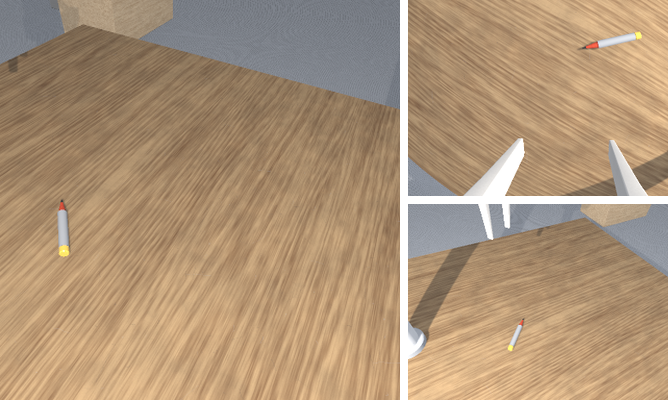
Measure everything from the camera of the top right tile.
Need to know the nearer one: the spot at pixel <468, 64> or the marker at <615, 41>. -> I'd say the marker at <615, 41>.
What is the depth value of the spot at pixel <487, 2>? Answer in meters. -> Close to 0.403 meters.
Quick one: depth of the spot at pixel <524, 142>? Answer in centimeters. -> Estimated at 44.4 centimeters.
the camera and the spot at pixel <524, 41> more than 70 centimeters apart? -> No
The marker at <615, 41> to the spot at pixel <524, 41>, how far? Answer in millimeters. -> Straight line: 169 millimeters.
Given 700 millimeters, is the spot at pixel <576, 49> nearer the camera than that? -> Yes
